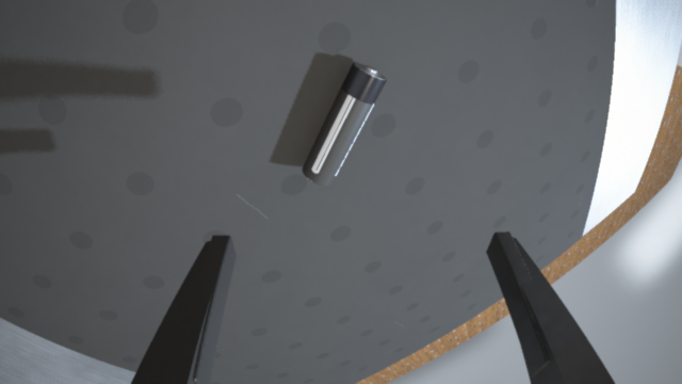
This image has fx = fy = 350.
If the hand keeps moving straight where it points, how far until the fingertips are level with the battery?
A) 0.201 m B) 0.051 m C) 0.102 m D) 0.026 m
B
Is the surface at [139, 28] beyond where the jaws end up after a 0.1 m advance along their pointing direction?
A) Yes B) No
B
What's the approach distance from the fingertips to the surface at [640, 164]?
A) 0.195 m B) 0.345 m
A
How much more must the gripper move forward for its fingers to be level with the surface at [409, 125]?
A) 0.077 m B) 0.163 m
A
